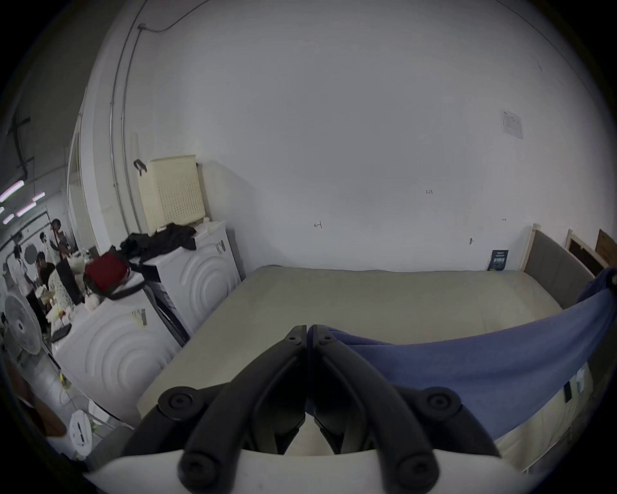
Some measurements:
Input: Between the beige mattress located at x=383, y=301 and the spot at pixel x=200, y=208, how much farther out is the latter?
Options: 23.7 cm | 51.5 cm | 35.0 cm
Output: 35.0 cm
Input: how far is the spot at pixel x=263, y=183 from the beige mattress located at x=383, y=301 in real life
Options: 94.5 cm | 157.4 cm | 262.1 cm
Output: 94.5 cm
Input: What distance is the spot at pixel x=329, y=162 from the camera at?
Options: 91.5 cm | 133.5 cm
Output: 91.5 cm
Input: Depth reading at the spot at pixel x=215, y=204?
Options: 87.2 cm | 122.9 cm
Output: 122.9 cm
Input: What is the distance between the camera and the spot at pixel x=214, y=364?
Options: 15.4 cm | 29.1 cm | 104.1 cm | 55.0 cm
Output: 55.0 cm
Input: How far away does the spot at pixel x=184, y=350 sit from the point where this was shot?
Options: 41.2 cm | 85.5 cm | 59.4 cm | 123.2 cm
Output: 59.4 cm
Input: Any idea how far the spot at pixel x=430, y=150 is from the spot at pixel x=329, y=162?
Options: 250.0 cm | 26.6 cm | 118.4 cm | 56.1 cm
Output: 56.1 cm
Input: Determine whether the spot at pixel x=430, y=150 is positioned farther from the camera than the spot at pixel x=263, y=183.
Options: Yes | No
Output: No
